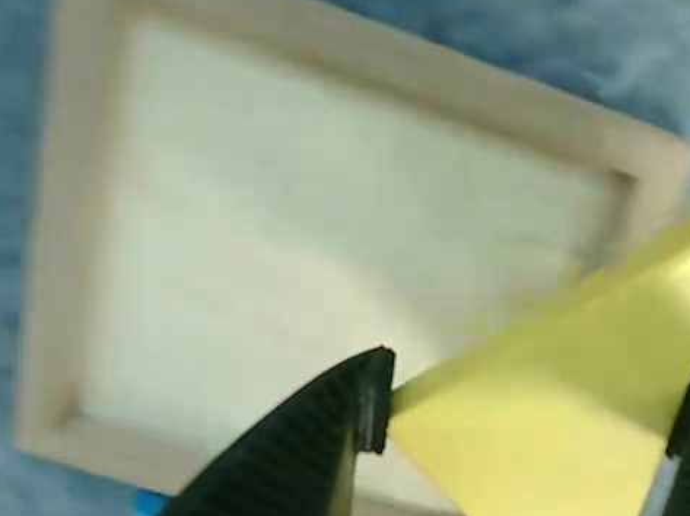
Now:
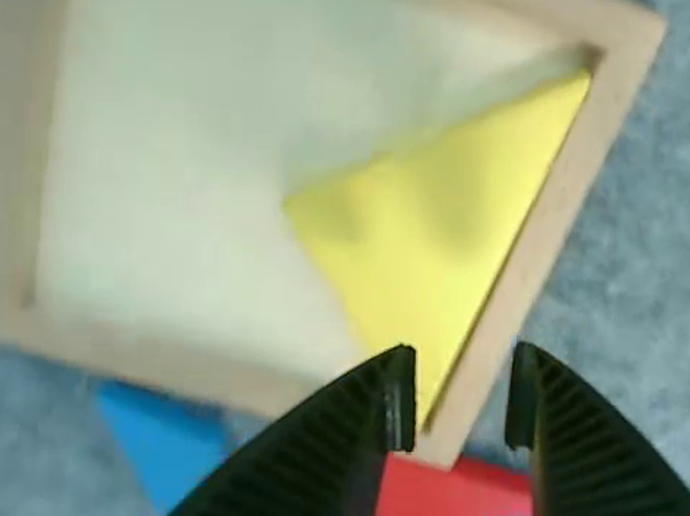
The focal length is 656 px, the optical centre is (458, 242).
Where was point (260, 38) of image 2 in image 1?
[300, 166]
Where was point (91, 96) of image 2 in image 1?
[137, 220]
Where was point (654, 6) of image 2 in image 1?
[682, 133]
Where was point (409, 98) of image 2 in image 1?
[442, 219]
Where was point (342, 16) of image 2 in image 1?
[379, 146]
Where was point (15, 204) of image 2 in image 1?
[61, 323]
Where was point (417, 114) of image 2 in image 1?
[451, 233]
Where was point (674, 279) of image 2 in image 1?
out of view
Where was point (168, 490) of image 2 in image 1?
out of view
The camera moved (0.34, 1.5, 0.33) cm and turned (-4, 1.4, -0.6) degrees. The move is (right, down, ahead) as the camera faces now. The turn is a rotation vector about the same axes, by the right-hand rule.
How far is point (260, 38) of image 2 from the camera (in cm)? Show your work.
Same point in image 1: (300, 166)
Lens distortion: small
Without the rotation = (300, 166) rotated by (4, -1.4, 0.6) degrees = (282, 117)
Parallax in y = 117 - 38 = 79 px
Pixels from centre = 117 - 242 = -125 px
Depth = (focal length * move down - pixels from centre * move ahead) / parallax = (656 * 1.5 - (-125) * 0.33) / 79 = (984 - (-41.25)) / 79 = 1025.25 / 79 = 13.0 cm
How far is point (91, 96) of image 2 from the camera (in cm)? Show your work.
Same point in image 1: (137, 220)
Lens distortion: small
Without the rotation = (137, 220) rotated by (4, -1.4, 0.6) degrees = (116, 170)
Parallax in y = 170 - 96 = 74 px
Pixels from centre = 170 - 242 = -72 px
Depth = (focal length * move down - pixels from centre * move ahead) / parallax = (656 * 1.5 - (-72) * 0.33) / 74 = (984 - (-23.76)) / 74 = 1007.76 / 74 = 13.6 cm
